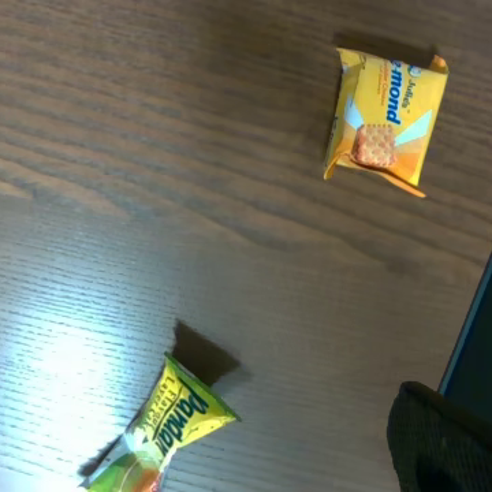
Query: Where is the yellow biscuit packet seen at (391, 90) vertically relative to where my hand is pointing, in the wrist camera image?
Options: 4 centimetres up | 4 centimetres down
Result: 4 centimetres up
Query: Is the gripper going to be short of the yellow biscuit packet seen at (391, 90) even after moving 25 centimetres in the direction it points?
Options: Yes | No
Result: No
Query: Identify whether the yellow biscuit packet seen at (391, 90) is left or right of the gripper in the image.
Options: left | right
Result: right
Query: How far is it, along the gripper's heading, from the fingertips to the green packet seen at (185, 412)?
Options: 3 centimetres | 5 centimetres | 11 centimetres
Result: 11 centimetres
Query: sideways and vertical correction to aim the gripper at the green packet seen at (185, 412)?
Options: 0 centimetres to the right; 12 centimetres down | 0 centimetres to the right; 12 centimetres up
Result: 0 centimetres to the right; 12 centimetres down
